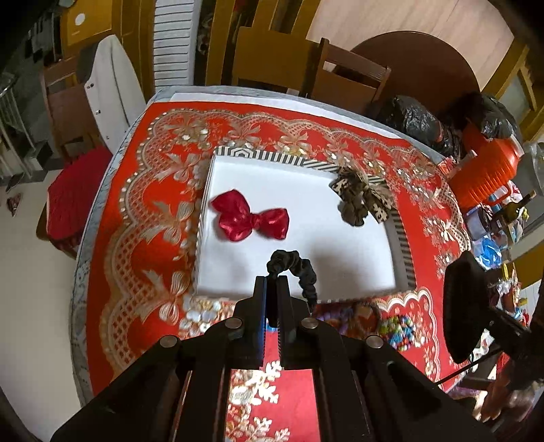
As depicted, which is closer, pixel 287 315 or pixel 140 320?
pixel 287 315

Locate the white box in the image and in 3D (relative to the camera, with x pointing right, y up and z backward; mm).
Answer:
(306, 190), at (57, 65, -350)

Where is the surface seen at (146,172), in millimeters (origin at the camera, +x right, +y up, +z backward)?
(-211, 93, -293)

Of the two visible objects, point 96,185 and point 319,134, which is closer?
point 319,134

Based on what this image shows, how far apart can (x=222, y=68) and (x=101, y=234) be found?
3.138 ft

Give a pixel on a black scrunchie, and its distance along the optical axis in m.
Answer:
(307, 272), 0.126 m

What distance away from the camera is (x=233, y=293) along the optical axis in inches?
9.64

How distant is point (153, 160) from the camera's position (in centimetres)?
30.7

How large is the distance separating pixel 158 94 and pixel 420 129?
3.420 ft

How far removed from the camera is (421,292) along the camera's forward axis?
1.042 feet

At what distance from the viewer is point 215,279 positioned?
9.73 inches

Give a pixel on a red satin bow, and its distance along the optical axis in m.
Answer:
[251, 220], 0.274 m

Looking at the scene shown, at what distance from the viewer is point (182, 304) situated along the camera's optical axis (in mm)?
225

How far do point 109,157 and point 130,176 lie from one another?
2.031ft

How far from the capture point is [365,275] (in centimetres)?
30.2

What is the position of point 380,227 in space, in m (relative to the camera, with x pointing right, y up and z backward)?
(0.204, 0.002, -0.358)

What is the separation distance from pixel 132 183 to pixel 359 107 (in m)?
1.05

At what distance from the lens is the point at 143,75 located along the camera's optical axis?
0.68 m

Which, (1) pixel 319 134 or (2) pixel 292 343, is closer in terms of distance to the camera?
(2) pixel 292 343

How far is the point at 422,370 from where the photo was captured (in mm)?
242

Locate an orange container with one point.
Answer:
[486,169]

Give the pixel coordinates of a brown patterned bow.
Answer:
[361,197]
